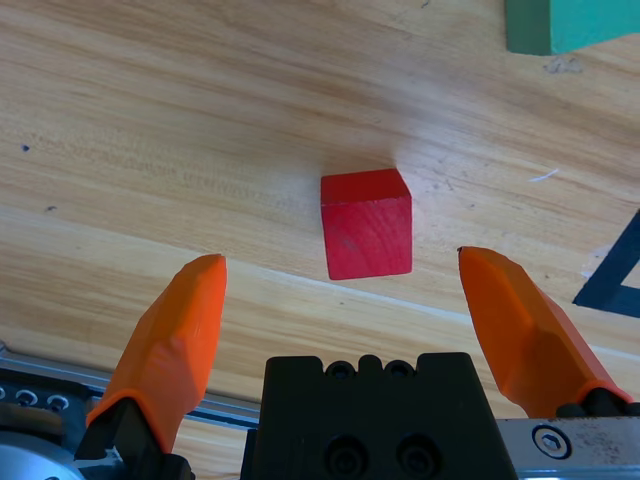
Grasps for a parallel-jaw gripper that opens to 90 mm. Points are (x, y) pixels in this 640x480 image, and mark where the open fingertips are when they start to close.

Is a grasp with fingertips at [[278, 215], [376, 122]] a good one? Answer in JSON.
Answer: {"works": false, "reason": "slips"}

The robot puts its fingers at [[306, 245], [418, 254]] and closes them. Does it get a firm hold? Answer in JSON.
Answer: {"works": true}

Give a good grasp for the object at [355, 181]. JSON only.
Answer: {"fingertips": [[303, 220], [422, 208]]}

